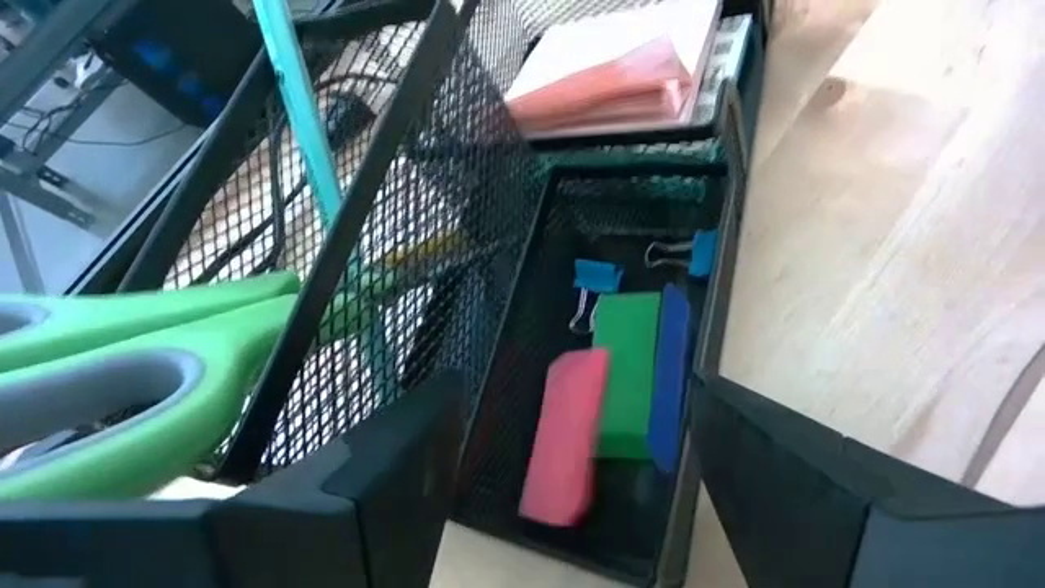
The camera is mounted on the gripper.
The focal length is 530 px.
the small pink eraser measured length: 5 cm
